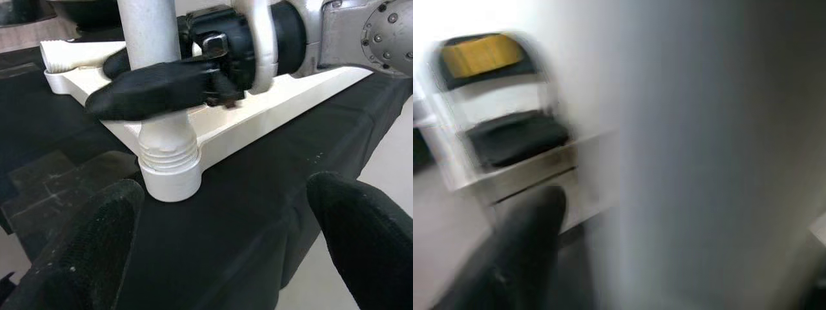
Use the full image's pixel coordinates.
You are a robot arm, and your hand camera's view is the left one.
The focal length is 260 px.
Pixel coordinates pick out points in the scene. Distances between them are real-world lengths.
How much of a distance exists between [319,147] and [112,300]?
0.260m

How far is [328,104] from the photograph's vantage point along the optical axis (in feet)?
1.229

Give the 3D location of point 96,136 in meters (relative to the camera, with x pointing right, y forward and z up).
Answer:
(-0.125, 0.292, 0.021)

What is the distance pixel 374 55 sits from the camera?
0.512ft

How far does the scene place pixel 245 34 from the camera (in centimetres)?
14.2

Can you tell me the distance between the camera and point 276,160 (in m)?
0.264

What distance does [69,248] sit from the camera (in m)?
0.060

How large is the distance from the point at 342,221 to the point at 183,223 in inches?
5.33

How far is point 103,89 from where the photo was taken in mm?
135

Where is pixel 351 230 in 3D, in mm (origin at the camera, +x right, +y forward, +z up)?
(42, 76, -22)

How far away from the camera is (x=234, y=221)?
201 millimetres

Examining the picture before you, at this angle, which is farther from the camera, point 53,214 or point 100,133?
point 100,133

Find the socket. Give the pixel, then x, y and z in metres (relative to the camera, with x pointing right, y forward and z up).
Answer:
(171, 171), at (-0.028, 0.202, -0.012)

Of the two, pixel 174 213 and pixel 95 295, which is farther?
pixel 174 213

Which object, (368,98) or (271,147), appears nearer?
(271,147)

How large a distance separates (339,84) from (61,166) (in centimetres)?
37.8

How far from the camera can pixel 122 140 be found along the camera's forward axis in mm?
278

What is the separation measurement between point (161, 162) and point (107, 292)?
136 millimetres
